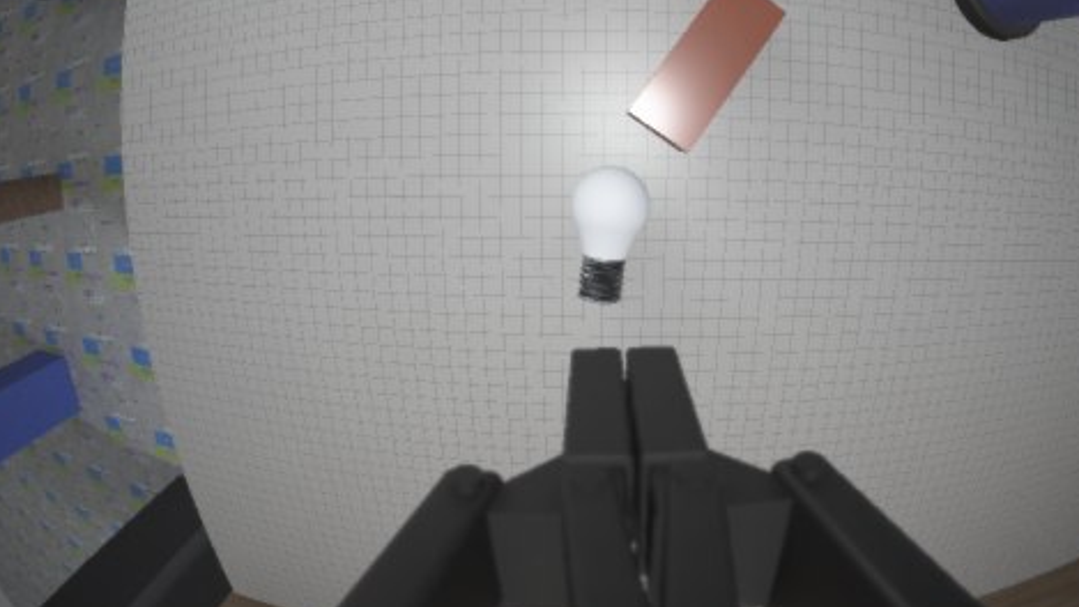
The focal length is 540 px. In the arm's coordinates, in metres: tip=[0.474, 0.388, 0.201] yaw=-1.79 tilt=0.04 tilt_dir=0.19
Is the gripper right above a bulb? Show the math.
Bulb: pixel (608, 228)
Spot straight below the gripper: (611, 235)
Gap right in the image: about -0.001 m
Gap up in the image: about 0.004 m
Image right, in the arm's axes = (cos(yaw), sin(yaw)) = (cos(-1.79), sin(-1.79)) = (-0.217, -0.976)
Image up, in the arm's axes = (-sin(yaw), cos(yaw)) = (0.976, -0.217)
Move = gap right * image right + gap up * image up = -0.001 * (-0.217, -0.976) + 0.004 * (0.976, -0.217) = (0.004, 0.000) m
Goal = tip + move = (0.474, 0.388) + (0.004, 0.000) = (0.478, 0.388) m
Length of the move = sqrt(0.004^2 + 0.000^2) = 0.004 m
Lined up (within 0.02 m)? 0.004 < 0.02, so yes
